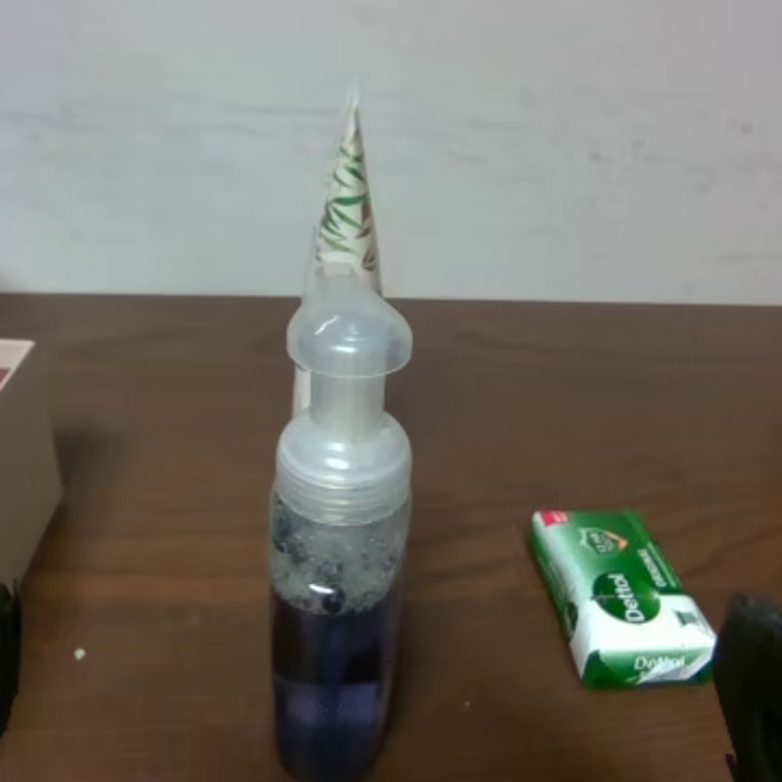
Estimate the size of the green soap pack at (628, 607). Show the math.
Real size ≈ 8.4 cm
Edge pixels: (592, 512), (658, 682)
Size in the image = √((658 − 592)² + (682 − 512)²) = 182 px
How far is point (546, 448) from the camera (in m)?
0.439
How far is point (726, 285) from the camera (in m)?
0.656
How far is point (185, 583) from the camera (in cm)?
32.5
